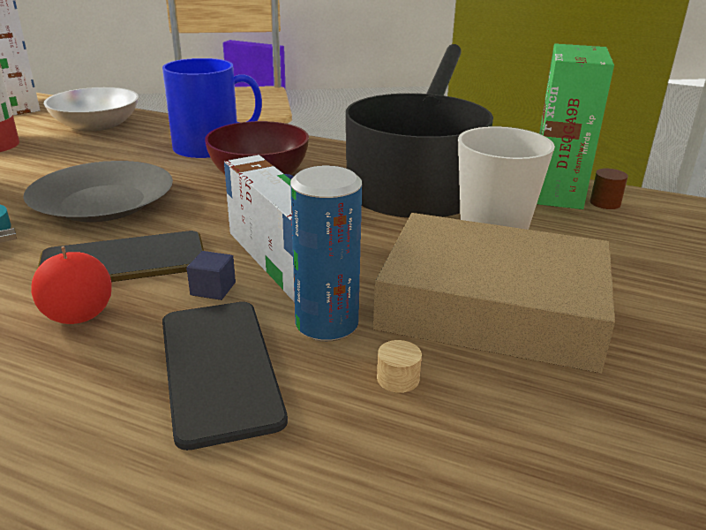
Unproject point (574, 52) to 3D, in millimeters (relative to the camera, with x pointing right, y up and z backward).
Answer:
(244, 235, -721)

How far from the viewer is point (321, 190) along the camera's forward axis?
46.3 centimetres

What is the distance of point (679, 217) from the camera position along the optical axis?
2.440 ft

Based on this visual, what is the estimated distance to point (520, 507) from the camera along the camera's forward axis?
15.38 inches

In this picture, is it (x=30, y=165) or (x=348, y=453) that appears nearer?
(x=348, y=453)

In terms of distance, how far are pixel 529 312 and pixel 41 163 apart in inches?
26.41

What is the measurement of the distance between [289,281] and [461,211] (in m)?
0.20

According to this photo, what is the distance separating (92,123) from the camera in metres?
0.94

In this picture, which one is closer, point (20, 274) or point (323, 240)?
point (323, 240)

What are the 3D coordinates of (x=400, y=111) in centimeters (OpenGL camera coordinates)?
(6.0, 19.6, -83.5)

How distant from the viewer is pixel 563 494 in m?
0.40

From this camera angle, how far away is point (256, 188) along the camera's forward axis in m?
0.59

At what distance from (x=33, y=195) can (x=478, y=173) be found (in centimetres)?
48.5

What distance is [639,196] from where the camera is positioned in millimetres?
794

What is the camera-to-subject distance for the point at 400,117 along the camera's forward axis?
83.8cm

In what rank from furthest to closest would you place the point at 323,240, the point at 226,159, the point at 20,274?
the point at 226,159, the point at 20,274, the point at 323,240

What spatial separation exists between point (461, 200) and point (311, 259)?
0.23 m

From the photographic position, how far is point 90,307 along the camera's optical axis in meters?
0.53

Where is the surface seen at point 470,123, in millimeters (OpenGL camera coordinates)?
(145, 174, -803)

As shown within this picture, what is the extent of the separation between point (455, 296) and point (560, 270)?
0.326 ft

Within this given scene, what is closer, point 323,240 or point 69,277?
point 323,240

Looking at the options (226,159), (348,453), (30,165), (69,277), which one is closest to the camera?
(348,453)

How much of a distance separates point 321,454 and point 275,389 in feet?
0.21
